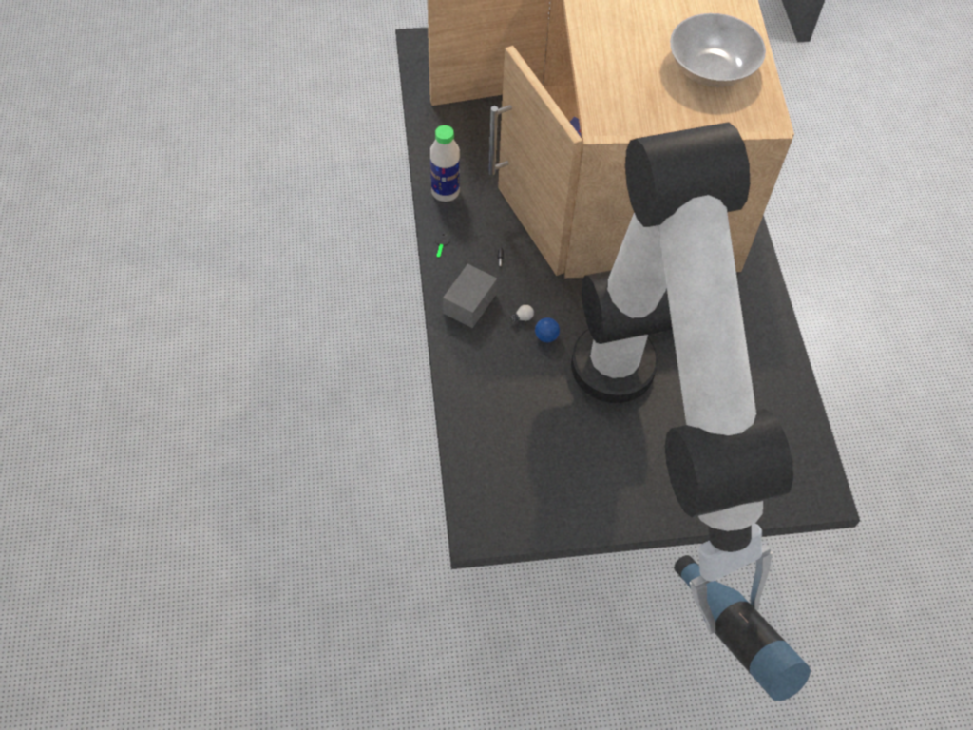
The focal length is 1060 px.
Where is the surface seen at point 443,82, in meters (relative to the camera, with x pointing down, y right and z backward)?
(-0.519, -0.079, -1.947)

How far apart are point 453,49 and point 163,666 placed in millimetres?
1325

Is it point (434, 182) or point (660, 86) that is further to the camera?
point (434, 182)

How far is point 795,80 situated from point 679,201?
2028 mm

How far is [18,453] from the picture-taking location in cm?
235.3

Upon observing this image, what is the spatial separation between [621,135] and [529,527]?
586 millimetres

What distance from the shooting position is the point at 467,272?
174.4 centimetres

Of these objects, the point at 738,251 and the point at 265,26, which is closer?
the point at 738,251

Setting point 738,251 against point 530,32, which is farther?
point 530,32

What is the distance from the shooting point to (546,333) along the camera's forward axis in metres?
1.702

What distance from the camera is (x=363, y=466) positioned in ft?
7.728

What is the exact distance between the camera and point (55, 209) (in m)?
2.704

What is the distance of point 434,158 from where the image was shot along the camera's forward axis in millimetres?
1792

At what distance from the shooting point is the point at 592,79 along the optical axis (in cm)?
158.3

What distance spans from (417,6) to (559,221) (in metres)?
1.680

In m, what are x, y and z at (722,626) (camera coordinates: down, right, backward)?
(0.332, 0.300, -1.345)

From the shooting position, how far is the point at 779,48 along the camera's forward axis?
3060 millimetres
